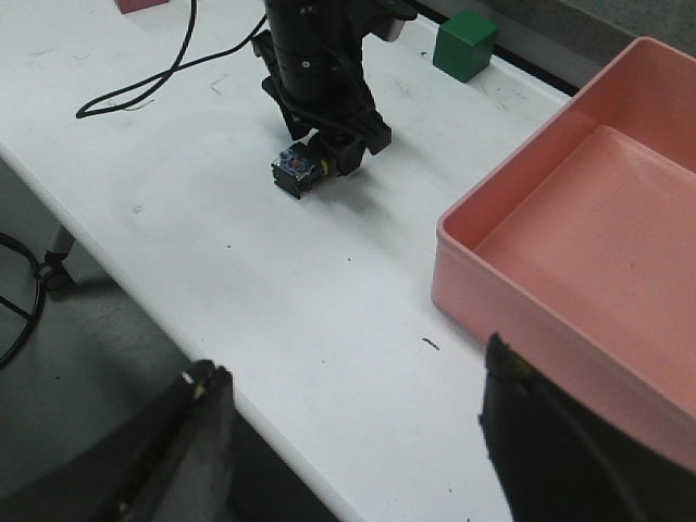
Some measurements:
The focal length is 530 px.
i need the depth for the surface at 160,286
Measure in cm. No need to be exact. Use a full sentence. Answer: The distance from the camera to the surface at 160,286 is 45 centimetres.
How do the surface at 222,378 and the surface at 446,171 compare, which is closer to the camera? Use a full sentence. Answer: From the camera's viewpoint, the closer of the surface at 222,378 and the surface at 446,171 is the surface at 222,378.
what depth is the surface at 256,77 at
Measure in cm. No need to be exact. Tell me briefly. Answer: The surface at 256,77 sits 60 centimetres from the camera.
